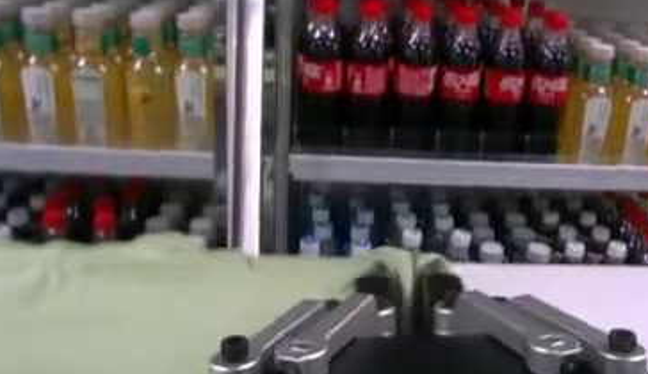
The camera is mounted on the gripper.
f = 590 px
**Question:** Along the viewing direction, how far away is the point at (355, 25)?
a: 92.3 cm b: 56.8 cm c: 35.0 cm d: 150.0 cm
**Answer:** a

**Question:** Compare the depth of the point at (490, 196) and the point at (81, 310); which is closer to the camera?
a: the point at (490, 196) b: the point at (81, 310)
**Answer:** b

**Question:** Ranking the point at (511, 225) and the point at (405, 86) by distance from the camera, which comes out farther?
a: the point at (511, 225) b: the point at (405, 86)
**Answer:** a

